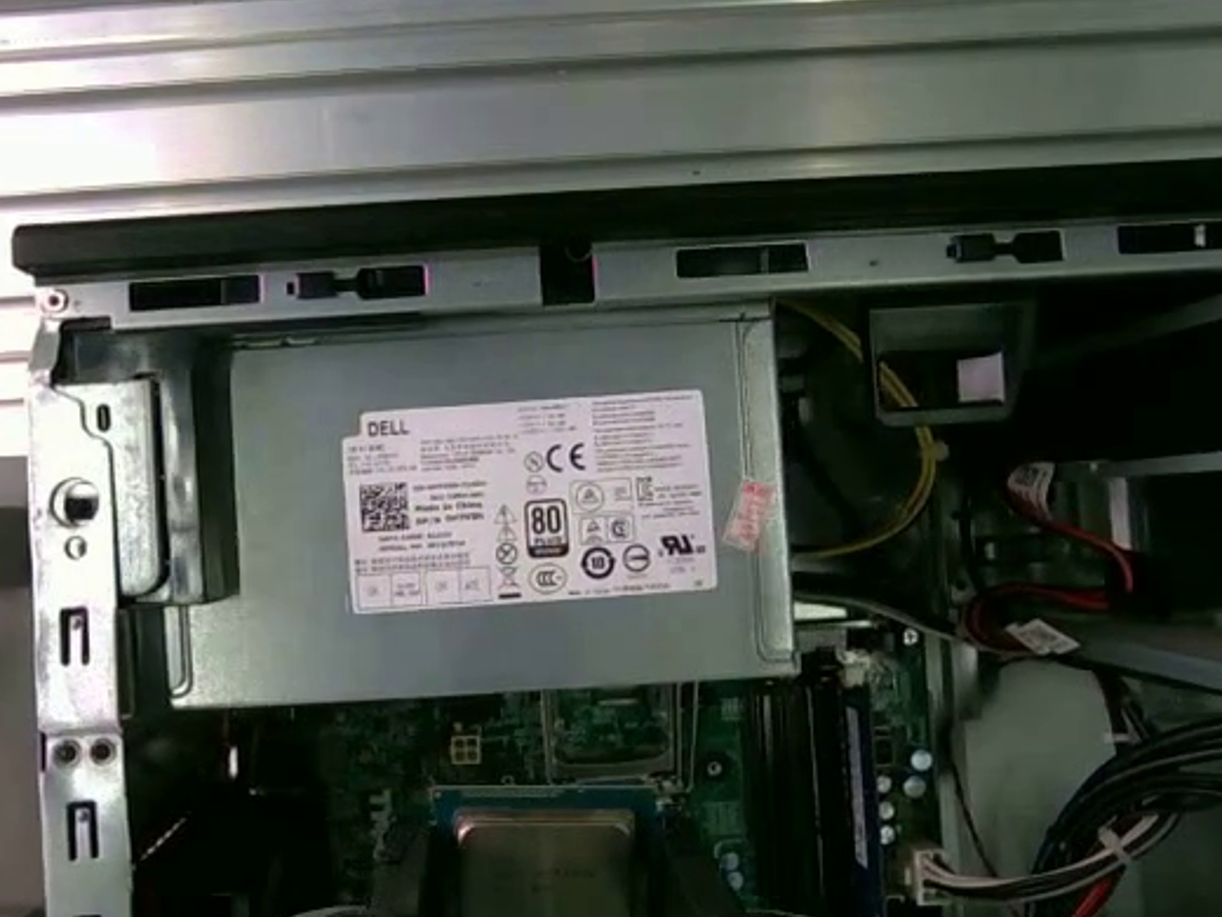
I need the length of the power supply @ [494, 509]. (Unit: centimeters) 11.5
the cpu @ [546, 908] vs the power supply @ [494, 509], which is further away power supply
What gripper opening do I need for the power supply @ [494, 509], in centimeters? 7.8
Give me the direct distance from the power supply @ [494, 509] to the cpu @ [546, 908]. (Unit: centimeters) 8.1
